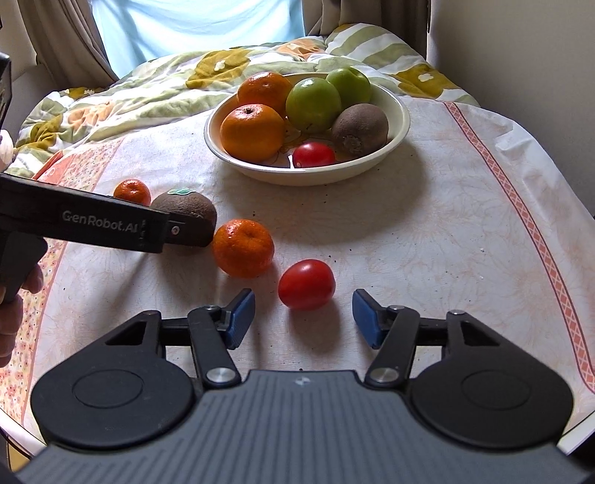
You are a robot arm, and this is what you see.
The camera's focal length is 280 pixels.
**Camera directions only: what left/right, up/down and forward/back move takes the large orange at [253, 131] to the red tomato at [306, 286]?**
right 4.4 centimetres; down 11.3 centimetres; back 7.0 centimetres

**Looking through the camera, how would the smaller orange at [242, 244] have to move, left/right, up/down and forward/back, to end up at the red tomato at [306, 286]?**
right 3.9 centimetres; down 2.2 centimetres; back 1.6 centimetres

**Compared with 2 centimetres, is the red tomato at [306, 286] wider?**
yes

